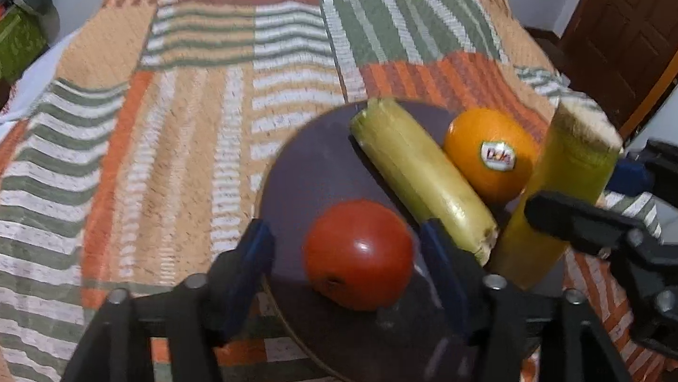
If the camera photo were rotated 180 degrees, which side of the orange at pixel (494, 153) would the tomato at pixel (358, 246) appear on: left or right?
Right
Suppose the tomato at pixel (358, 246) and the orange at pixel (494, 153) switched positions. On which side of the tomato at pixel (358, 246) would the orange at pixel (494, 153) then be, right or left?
Left
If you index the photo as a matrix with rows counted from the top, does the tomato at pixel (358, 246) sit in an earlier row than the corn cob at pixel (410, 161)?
No
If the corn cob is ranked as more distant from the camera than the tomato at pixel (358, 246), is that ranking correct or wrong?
Correct
